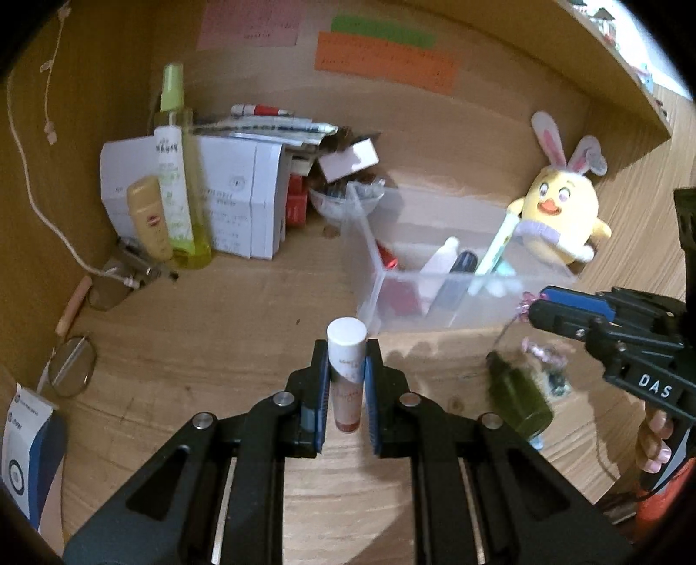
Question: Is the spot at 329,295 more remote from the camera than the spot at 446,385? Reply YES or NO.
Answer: YES

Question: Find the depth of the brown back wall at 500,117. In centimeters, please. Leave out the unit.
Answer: 33.4

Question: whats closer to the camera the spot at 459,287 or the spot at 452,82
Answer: spot at 459,287

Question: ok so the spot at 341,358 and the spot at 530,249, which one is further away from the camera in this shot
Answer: spot at 530,249

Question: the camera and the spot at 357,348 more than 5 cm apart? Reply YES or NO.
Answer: YES

